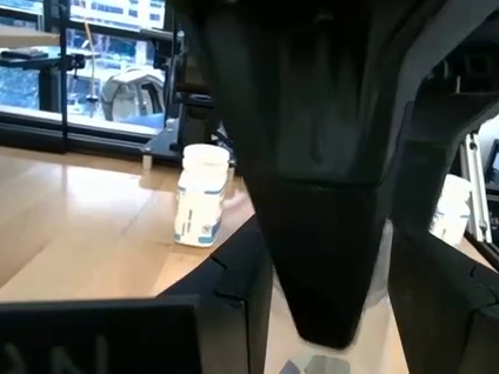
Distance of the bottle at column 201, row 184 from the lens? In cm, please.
Roughly 32.3 cm.
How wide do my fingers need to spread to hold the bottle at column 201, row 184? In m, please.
Roughly 0.039 m.
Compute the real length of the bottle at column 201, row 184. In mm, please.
Roughly 90 mm.
